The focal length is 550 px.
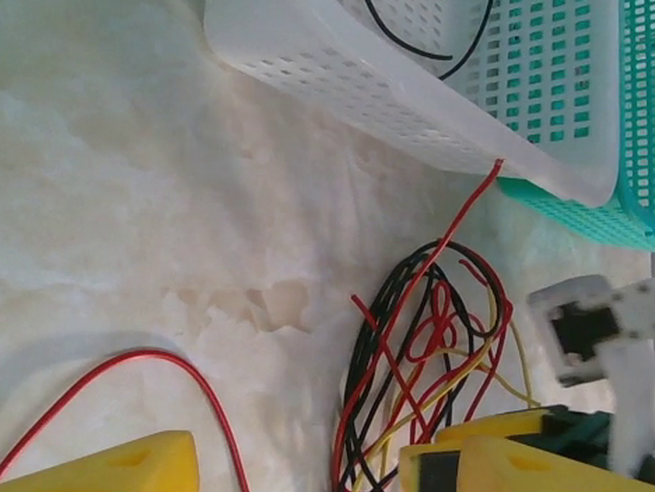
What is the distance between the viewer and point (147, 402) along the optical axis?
0.736 feet

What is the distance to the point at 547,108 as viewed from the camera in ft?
1.146

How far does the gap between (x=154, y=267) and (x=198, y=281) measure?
0.021 metres

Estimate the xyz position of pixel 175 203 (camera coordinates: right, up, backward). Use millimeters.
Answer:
(-67, 18, -242)

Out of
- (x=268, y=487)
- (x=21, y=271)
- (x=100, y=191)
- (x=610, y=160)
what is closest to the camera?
(x=21, y=271)

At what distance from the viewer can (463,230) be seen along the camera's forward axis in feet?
1.310

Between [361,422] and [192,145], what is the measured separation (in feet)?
0.575

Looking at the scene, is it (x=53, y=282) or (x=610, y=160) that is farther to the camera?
(x=610, y=160)

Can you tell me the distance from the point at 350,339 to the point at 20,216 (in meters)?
0.179

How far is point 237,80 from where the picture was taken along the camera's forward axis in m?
0.272

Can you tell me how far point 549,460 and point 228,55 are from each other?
0.220 metres

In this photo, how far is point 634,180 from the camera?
0.551 m

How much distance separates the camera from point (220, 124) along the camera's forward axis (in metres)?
0.263

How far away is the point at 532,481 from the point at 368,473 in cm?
22.3

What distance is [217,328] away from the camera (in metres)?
0.251

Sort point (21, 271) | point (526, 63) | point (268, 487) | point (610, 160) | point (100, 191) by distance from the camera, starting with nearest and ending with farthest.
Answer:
point (21, 271) < point (100, 191) < point (268, 487) < point (610, 160) < point (526, 63)

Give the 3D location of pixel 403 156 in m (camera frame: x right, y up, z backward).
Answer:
(0.049, 0.058, -0.359)

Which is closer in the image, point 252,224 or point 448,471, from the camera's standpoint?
point 448,471

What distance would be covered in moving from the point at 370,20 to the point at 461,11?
9.7cm

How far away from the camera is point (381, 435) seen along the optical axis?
0.296m

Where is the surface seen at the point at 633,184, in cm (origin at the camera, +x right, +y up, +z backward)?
(30.6, 6.1, -55.0)

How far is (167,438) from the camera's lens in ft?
0.281

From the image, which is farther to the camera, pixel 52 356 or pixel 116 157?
pixel 116 157
